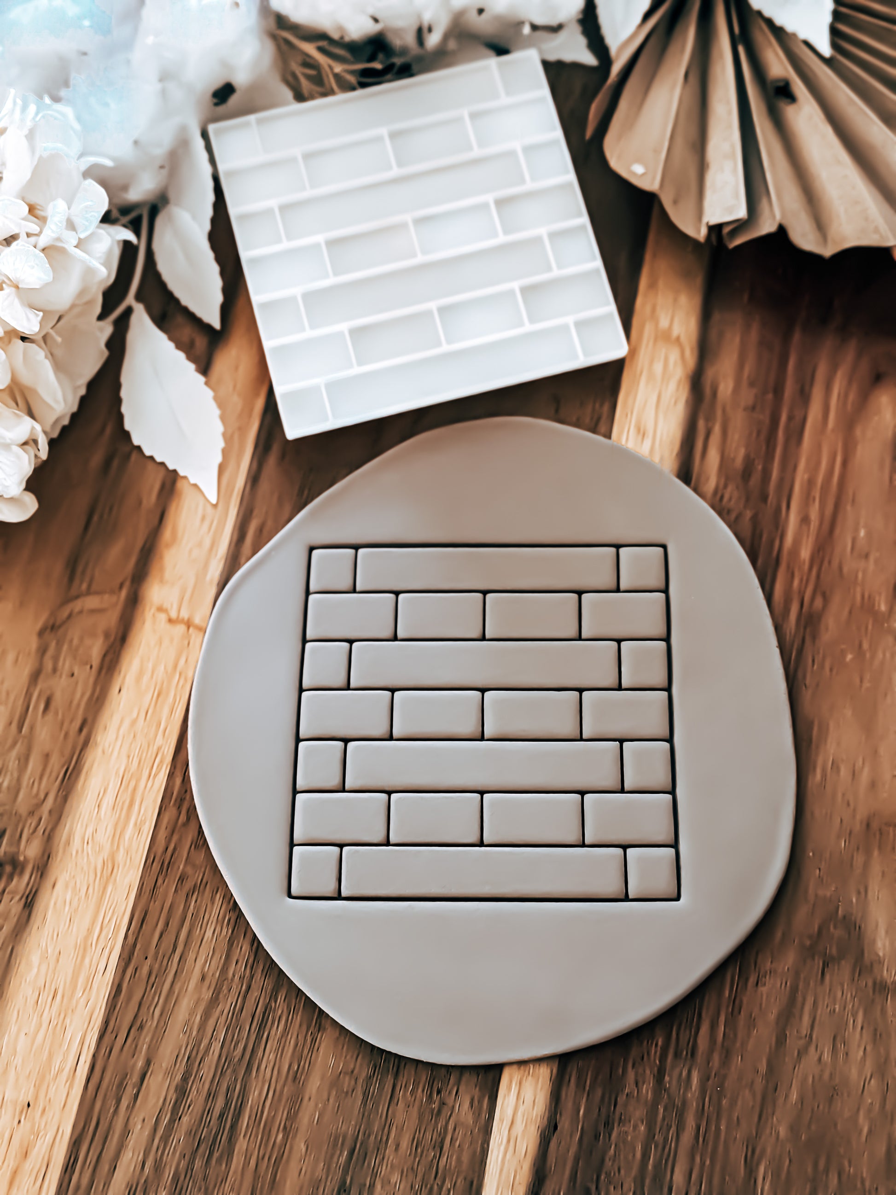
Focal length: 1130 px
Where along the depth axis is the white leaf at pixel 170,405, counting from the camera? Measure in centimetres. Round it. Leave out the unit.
24
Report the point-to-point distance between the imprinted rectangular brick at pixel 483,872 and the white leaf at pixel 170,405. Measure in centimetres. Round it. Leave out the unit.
12
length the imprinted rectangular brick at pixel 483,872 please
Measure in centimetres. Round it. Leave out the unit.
5
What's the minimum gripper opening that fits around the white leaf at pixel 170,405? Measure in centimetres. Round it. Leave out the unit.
2
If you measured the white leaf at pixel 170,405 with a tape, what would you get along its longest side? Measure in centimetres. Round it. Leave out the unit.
4
